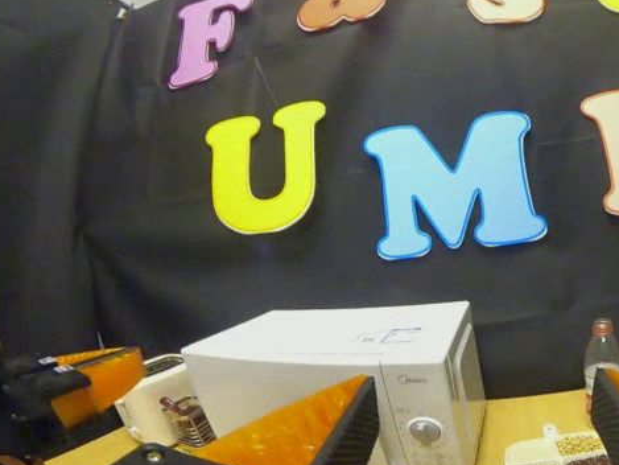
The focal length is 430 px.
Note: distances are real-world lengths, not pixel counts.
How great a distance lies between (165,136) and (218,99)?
18.6cm

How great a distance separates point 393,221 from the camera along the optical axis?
83.8 centimetres

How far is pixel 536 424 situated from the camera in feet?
1.821

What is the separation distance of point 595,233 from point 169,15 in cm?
135.6

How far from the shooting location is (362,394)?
142 mm

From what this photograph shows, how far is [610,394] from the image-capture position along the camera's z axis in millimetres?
105

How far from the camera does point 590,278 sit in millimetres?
665

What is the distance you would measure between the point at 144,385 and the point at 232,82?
0.790 metres

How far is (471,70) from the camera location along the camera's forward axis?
788 millimetres

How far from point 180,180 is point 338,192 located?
435 millimetres

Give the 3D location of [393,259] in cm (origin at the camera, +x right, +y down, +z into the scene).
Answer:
(16.8, 6.2, 83.6)

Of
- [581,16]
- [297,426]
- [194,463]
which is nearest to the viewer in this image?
[194,463]

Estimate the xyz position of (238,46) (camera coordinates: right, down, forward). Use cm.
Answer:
(-22.7, -52.9, 102.0)

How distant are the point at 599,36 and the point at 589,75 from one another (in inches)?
4.96

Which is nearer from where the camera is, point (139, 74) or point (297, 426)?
point (297, 426)

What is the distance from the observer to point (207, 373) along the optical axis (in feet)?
2.002

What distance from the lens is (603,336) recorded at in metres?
0.483

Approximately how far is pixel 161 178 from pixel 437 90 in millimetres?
733

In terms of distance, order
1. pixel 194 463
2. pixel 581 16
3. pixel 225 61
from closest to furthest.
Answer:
1. pixel 194 463
2. pixel 581 16
3. pixel 225 61

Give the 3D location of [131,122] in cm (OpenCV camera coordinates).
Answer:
(-54.9, -33.1, 113.1)

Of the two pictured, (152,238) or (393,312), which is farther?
(152,238)

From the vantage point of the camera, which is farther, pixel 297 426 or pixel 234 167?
pixel 234 167

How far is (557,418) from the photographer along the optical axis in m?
0.552
